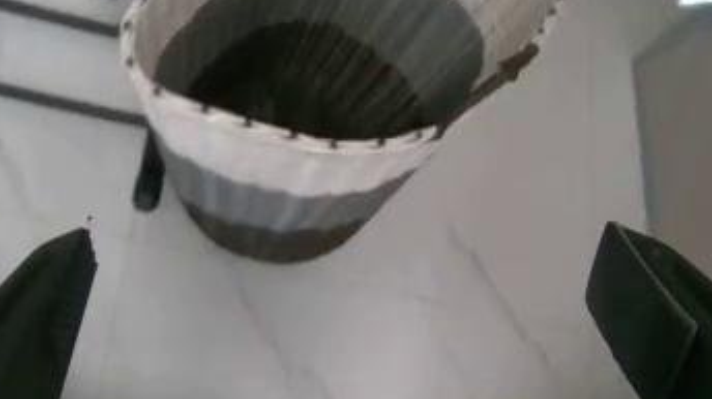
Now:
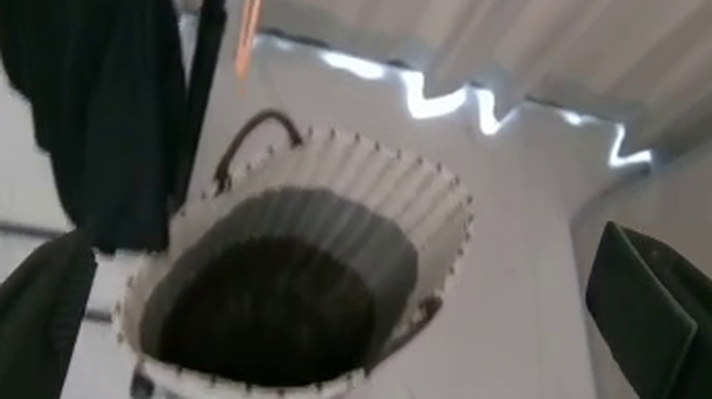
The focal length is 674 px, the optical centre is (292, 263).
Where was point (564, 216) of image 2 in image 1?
[626, 54]
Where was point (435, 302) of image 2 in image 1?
[534, 45]
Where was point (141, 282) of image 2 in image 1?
[158, 12]
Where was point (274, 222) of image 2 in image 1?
out of view
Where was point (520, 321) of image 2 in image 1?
[572, 162]
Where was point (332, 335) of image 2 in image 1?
hidden
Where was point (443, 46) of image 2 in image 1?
out of view
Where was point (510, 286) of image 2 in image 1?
[563, 123]
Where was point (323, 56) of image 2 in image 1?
out of view
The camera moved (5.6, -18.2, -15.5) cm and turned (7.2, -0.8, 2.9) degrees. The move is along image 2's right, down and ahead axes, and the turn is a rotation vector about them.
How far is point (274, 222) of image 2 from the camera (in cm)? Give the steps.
In image 1: out of view, so can't triangulate
Depth by eye ≈ 113.1 cm
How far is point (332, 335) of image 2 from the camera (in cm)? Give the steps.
In image 1: hidden, so can't triangulate
Depth by eye ≈ 123.5 cm
